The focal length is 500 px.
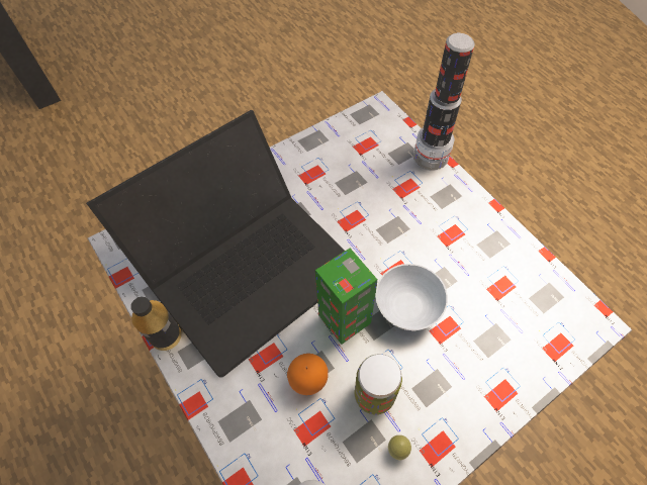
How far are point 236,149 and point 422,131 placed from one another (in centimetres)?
42.4

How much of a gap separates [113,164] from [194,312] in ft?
5.046

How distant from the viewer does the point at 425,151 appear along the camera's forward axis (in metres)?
1.124

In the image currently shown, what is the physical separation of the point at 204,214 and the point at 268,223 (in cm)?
13.7

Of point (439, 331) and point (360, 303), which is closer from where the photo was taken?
point (360, 303)

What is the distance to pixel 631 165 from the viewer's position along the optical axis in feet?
7.320

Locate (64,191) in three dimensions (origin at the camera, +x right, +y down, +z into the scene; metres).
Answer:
(-1.091, -0.216, 2.213)

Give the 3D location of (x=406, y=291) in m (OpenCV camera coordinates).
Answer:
(0.169, 0.099, 1.006)

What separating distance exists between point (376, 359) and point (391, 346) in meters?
0.145

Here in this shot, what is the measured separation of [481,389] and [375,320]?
235 millimetres

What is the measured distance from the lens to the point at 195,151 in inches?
37.96

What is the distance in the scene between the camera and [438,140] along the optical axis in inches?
42.99

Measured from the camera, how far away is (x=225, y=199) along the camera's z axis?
1034mm

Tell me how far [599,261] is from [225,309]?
165.3 cm

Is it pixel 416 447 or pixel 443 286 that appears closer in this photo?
pixel 416 447

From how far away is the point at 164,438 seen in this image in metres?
1.689

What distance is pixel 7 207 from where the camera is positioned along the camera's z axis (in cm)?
217.6

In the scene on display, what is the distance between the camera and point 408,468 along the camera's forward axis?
84.3 centimetres

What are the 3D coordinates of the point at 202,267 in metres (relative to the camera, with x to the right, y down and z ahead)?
(-0.243, 0.050, 1.037)

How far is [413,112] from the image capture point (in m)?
2.420

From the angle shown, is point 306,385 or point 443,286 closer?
point 306,385
